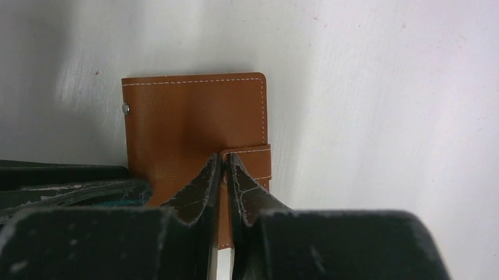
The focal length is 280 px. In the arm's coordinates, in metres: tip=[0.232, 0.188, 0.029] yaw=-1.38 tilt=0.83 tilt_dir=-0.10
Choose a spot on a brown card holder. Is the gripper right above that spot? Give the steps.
Brown card holder: at (195, 116)
Going straight down, the gripper lands at: (212, 150)
Error right in the picture ≈ -0.013 m
Error up in the picture ≈ 0.022 m
Picture right, in the arm's axes = (cos(yaw), sin(yaw)) = (cos(-1.38), sin(-1.38)) = (0.190, -0.982)
Picture up, in the arm's axes = (-sin(yaw), cos(yaw)) = (0.982, 0.190)
Move = error right · picture right + error up · picture up = -0.013 · (0.190, -0.982) + 0.022 · (0.982, 0.190) = (0.019, 0.017) m
New position = tip + move = (0.232, 0.188) + (0.019, 0.017) = (0.251, 0.205) m
Length of the move = √(0.019² + 0.017²) = 0.025 m
Lined up (within 0.02 m)? 0.025 ≥ 0.02, so no
